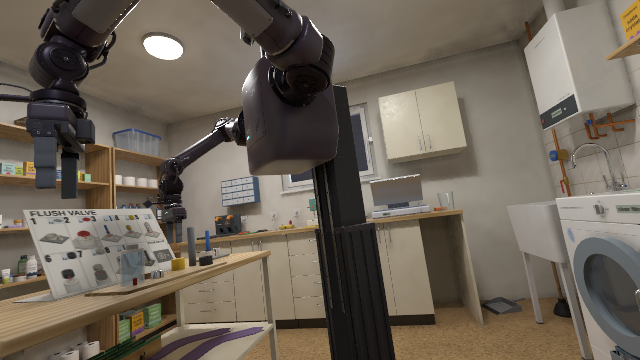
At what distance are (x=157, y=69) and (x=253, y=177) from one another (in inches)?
54.17

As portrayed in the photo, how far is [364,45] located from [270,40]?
2.287 meters

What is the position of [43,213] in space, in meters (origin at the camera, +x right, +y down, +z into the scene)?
(-0.861, 0.104, 0.850)

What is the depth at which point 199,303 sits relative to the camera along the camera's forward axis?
8.697 ft

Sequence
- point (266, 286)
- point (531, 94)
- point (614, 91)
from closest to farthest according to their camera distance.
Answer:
point (266, 286), point (614, 91), point (531, 94)

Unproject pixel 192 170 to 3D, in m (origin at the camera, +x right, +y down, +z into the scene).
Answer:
(-1.639, -0.122, 3.512)

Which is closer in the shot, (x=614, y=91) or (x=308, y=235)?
(x=614, y=91)

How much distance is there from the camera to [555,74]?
1.829 metres

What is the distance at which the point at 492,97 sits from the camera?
2719 mm

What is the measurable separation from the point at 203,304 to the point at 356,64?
2.823 metres

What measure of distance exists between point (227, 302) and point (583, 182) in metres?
3.175

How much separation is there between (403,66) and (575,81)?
156.9 centimetres

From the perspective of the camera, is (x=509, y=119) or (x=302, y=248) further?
(x=509, y=119)

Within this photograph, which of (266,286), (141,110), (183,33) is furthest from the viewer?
(141,110)

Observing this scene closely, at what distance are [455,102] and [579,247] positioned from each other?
1655 mm

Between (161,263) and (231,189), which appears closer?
(161,263)

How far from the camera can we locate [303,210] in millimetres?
3087

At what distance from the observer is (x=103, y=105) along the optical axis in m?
2.861

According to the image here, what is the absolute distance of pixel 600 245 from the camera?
3.570 feet

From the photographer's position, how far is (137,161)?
3.087 meters

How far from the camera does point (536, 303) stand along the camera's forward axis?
1983mm

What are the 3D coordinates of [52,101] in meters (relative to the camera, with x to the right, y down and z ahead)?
(-0.426, -0.125, 0.435)

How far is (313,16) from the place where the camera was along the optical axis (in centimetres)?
206.0
